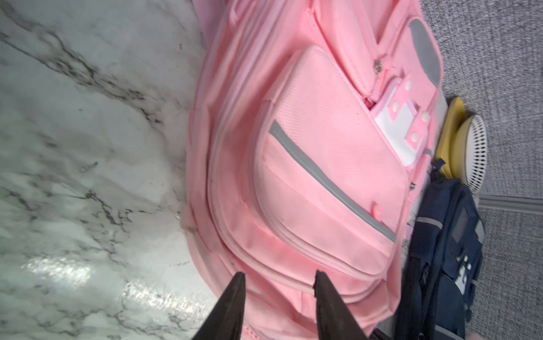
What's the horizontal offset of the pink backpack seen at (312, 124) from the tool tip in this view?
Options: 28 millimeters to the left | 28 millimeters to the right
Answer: 28 millimeters to the right
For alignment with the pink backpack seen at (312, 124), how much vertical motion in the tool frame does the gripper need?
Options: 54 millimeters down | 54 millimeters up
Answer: 54 millimeters up
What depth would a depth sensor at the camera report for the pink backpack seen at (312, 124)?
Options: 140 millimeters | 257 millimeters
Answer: 140 millimeters
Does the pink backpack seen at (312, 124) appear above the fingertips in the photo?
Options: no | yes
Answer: yes
